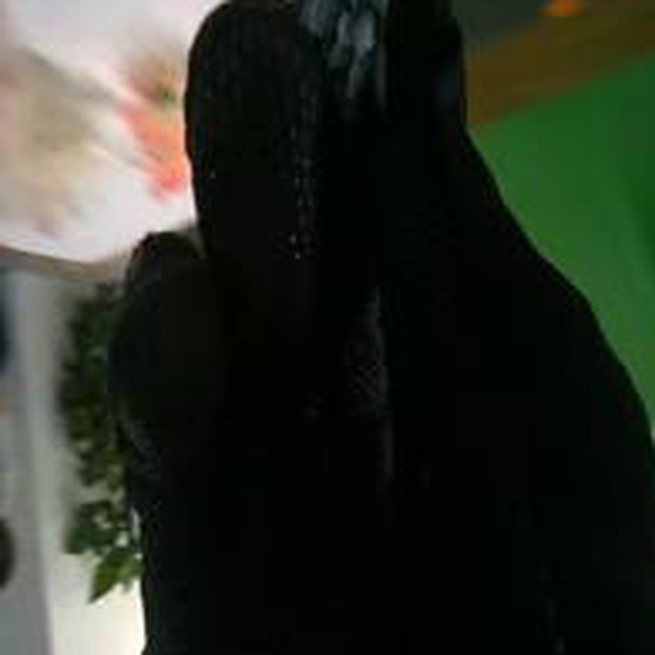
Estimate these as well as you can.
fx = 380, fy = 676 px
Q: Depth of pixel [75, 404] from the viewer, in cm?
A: Approximately 250.8 cm.
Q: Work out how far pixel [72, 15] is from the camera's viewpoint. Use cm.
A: 15.6 cm, roughly.
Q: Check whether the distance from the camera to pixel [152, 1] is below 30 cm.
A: Yes.
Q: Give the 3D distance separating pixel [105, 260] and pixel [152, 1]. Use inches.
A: Around 10.2 in.
